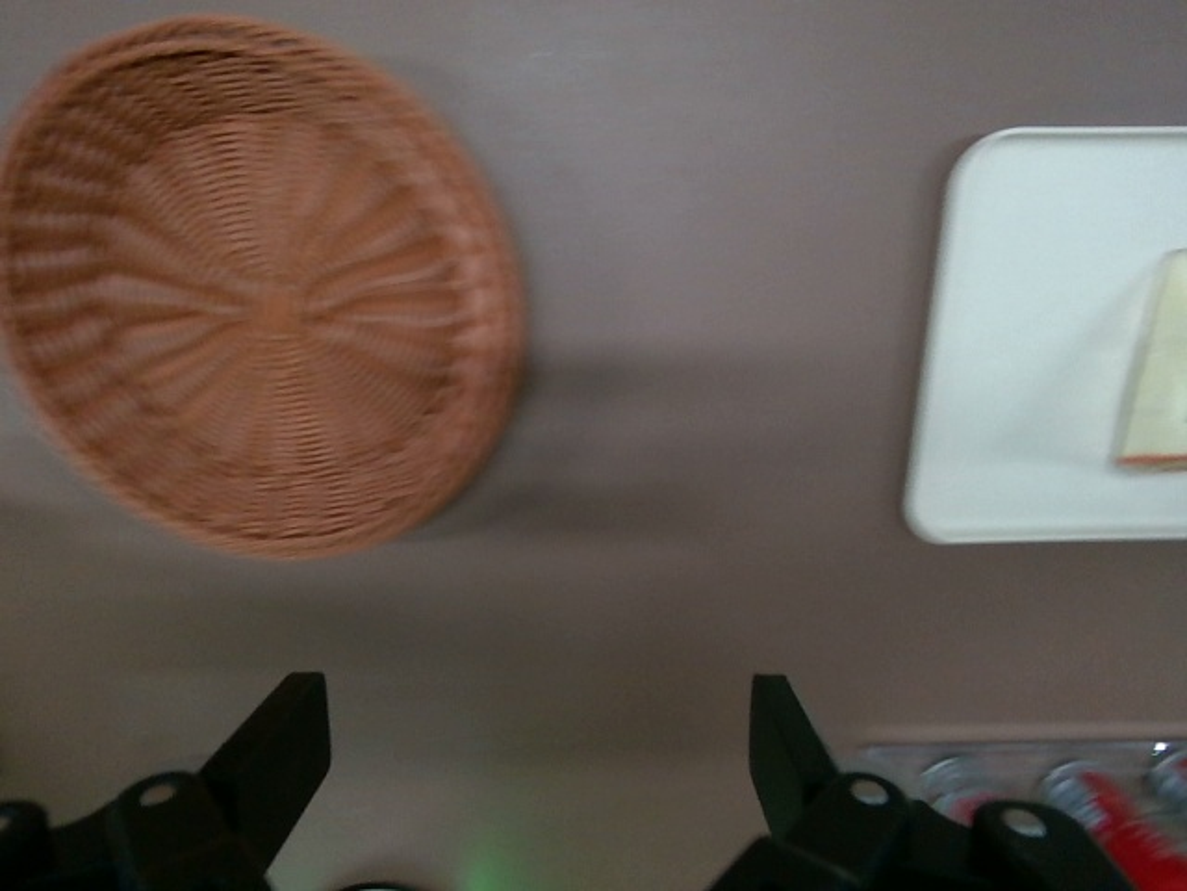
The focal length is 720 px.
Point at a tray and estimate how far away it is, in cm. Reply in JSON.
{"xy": [1019, 333], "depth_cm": 45.9}
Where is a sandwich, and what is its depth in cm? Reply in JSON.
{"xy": [1154, 372], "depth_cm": 46.7}
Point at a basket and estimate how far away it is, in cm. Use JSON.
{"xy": [253, 279], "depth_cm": 42.8}
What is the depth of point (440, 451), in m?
0.441
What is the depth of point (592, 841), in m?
0.589
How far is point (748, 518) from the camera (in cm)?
50.0
